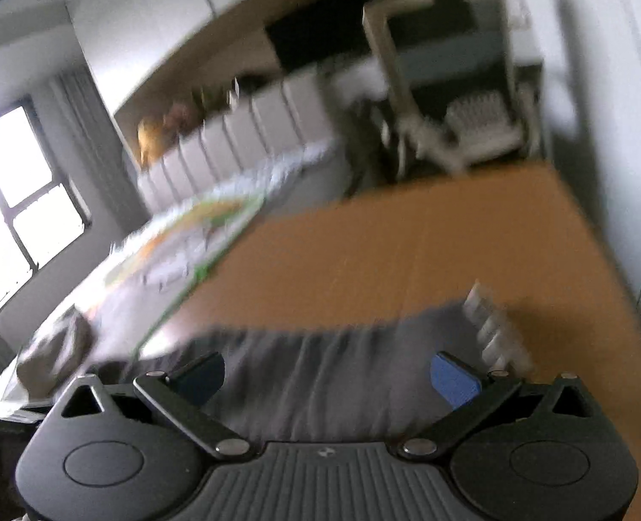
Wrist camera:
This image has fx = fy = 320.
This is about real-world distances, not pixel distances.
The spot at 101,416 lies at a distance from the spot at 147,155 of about 225.4 centimetres.
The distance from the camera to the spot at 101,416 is 5.4 centimetres.
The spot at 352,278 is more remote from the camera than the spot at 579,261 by 12.1 centimetres.
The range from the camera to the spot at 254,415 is 20.3 centimetres.
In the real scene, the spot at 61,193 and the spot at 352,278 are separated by 291.4 centimetres, point to point.
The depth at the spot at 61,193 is 202.0 centimetres.
